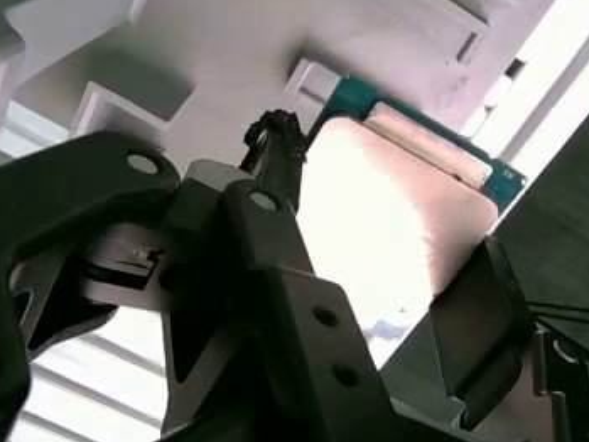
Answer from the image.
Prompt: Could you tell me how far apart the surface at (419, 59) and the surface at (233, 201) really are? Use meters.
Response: 0.186 m

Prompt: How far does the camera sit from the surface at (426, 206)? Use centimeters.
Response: 14.2 cm

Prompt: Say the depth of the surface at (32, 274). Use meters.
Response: 0.089 m

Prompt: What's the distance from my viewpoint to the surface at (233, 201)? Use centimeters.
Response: 10.9 cm

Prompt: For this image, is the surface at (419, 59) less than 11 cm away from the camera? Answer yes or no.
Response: no

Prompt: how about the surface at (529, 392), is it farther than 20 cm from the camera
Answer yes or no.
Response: no

